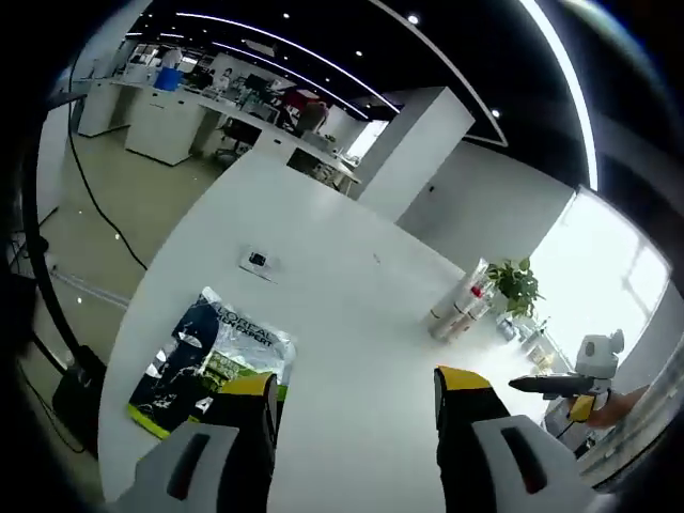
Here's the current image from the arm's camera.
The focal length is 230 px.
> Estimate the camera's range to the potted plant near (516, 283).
The depth is 93.8 cm.
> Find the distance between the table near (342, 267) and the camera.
44.4 cm.
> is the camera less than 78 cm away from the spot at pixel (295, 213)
yep
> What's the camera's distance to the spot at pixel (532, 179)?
Its depth is about 207.7 cm.
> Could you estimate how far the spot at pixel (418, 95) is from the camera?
233.0 cm.
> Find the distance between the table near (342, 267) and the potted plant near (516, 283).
My estimate is 99.9 cm.
